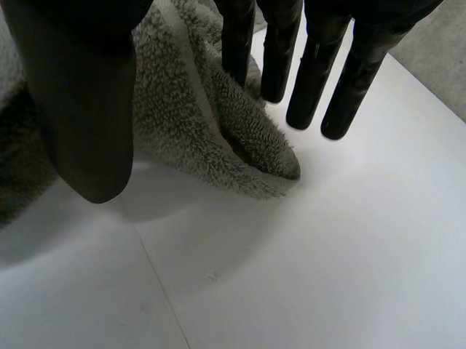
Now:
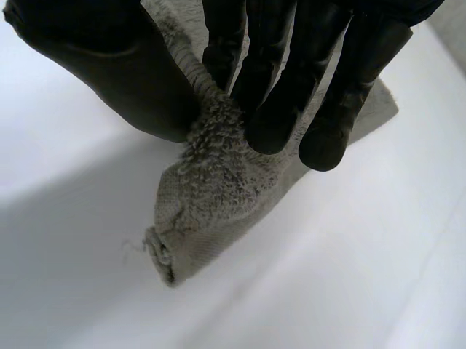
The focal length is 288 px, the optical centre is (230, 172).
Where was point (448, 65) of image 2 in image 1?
out of view
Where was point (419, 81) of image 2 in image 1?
out of view
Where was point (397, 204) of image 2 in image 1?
out of view
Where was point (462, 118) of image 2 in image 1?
out of view
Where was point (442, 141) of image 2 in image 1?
out of view
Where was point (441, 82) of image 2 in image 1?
out of view
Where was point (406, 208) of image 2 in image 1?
out of view
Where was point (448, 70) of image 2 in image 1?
out of view
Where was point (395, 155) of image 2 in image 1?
out of view
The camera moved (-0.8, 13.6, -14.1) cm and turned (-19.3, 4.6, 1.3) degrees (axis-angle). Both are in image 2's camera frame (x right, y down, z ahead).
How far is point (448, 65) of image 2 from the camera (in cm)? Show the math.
In image 1: out of view, so can't triangulate
Depth ≈ 54.1 cm
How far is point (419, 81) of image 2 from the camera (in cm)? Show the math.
In image 1: out of view, so can't triangulate
Depth ≈ 45.7 cm
